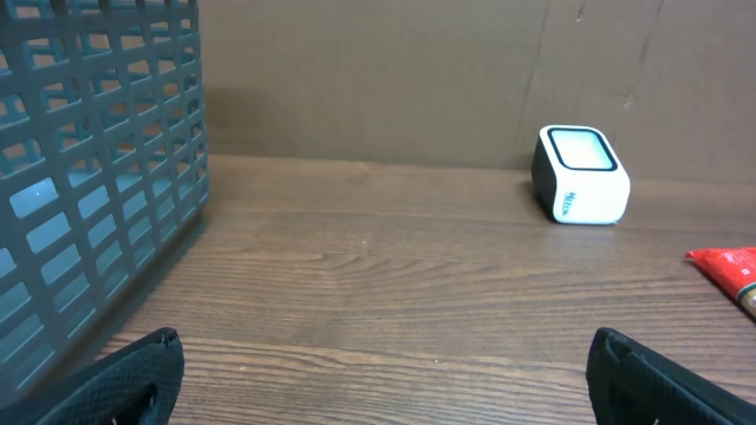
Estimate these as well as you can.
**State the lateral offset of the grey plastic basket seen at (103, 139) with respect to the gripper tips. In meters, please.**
0.182 meters left

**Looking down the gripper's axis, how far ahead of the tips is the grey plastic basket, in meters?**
0.175 meters

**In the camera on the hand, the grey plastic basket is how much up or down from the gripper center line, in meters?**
0.006 meters up

